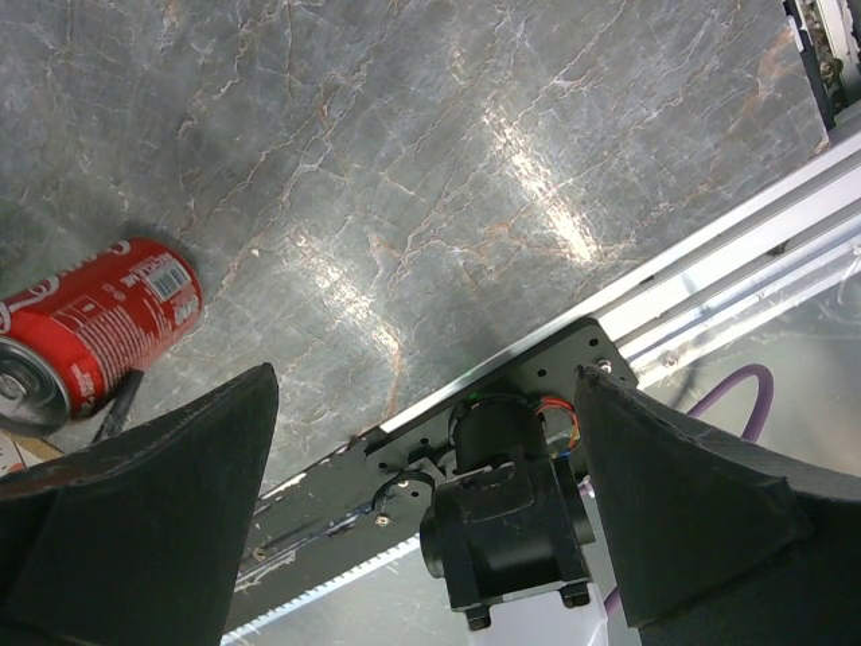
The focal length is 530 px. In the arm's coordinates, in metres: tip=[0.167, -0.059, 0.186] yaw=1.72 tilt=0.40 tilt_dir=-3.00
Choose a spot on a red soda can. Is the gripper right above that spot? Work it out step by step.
Red soda can: at (97, 322)
Spot straight below the gripper: (423, 208)
Error right in the picture: about -0.151 m
Error up in the picture: about -0.028 m
Picture right, in the arm's axes = (cos(yaw), sin(yaw)) = (cos(1.72), sin(1.72)) = (-0.149, 0.989)
Picture up, in the arm's axes = (-sin(yaw), cos(yaw)) = (-0.989, -0.149)
Move = error right * picture right + error up * picture up = -0.151 * (-0.149, 0.989) + (-0.028) * (-0.989, -0.149) = (0.050, -0.145) m
New position = tip + move = (0.167, -0.059) + (0.050, -0.145) = (0.217, -0.204) m
Distance to move = sqrt(0.050^2 + (-0.145)^2) = 0.153 m
Lined up (within 0.02 m)? 0.153 >= 0.02, so no
